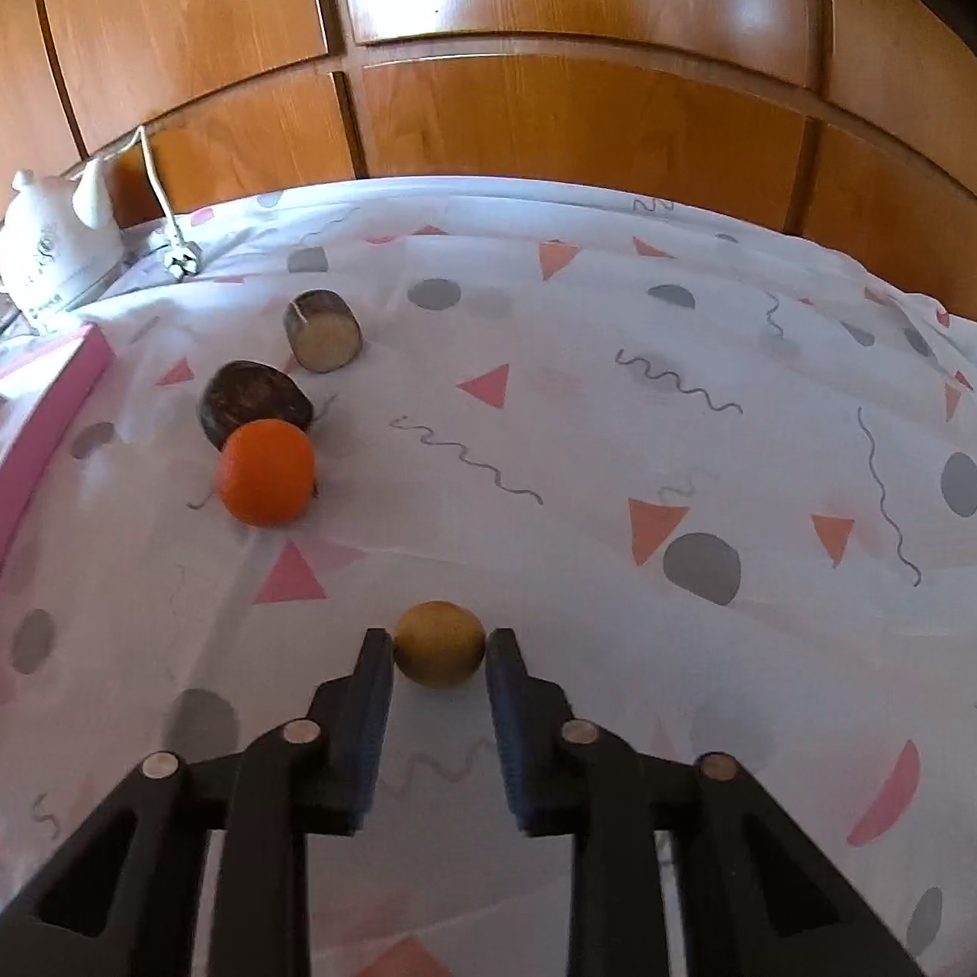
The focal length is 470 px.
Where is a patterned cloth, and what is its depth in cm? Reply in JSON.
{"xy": [738, 483], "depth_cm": 16.1}
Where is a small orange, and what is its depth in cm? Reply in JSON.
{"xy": [264, 479], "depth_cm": 15.1}
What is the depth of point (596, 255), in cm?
22.6
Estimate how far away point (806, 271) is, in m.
0.247
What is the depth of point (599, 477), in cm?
17.0
